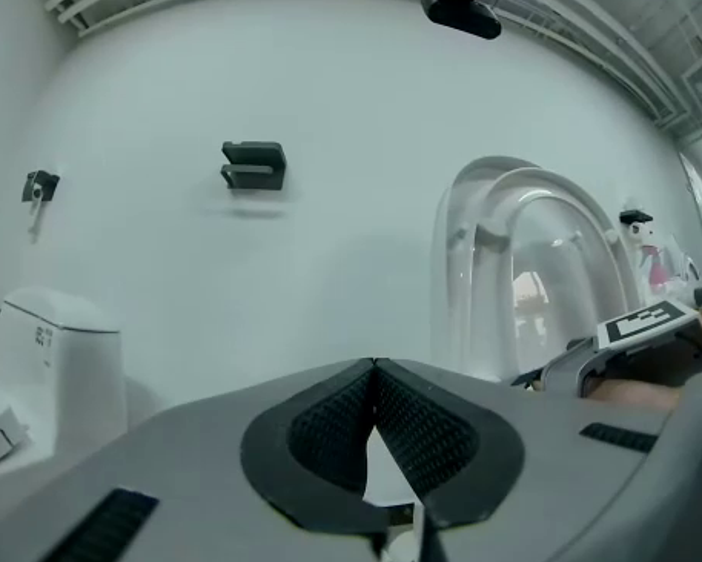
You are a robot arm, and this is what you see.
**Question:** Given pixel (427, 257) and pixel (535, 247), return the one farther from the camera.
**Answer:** pixel (427, 257)

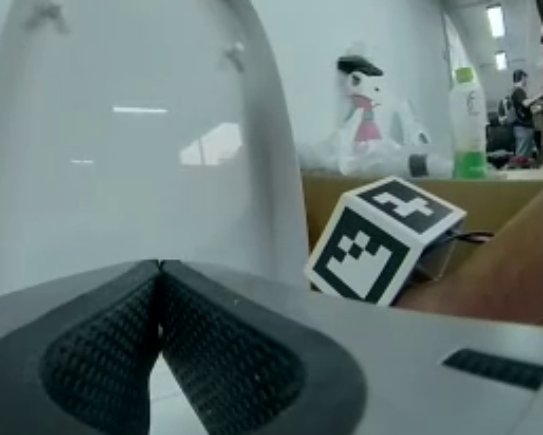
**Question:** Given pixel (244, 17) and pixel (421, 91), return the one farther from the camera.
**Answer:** pixel (421, 91)

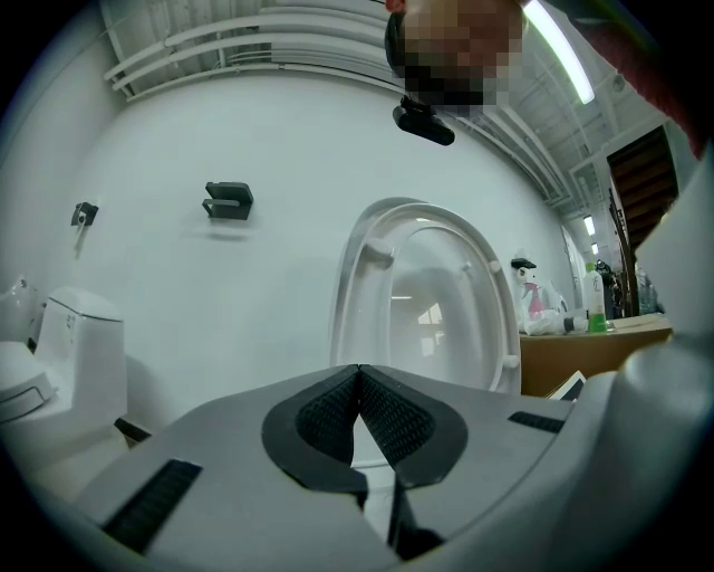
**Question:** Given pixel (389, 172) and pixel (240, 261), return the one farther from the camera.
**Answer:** pixel (389, 172)

